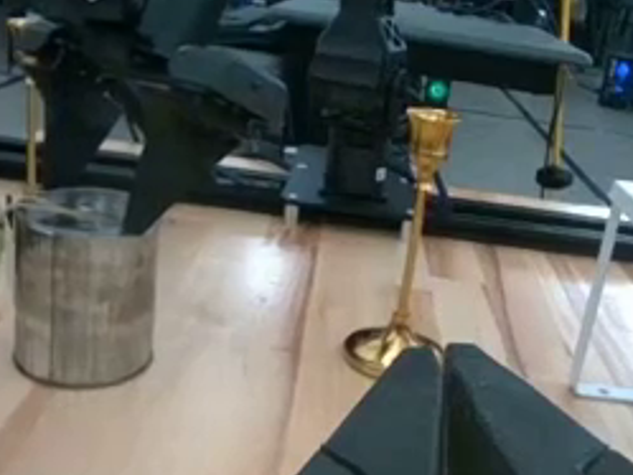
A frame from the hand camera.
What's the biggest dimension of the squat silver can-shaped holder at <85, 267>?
10.7 centimetres

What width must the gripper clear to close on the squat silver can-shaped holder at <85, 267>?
7.0 centimetres

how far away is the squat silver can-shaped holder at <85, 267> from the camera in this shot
42.1 centimetres

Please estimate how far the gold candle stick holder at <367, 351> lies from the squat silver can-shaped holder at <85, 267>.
18.5 centimetres

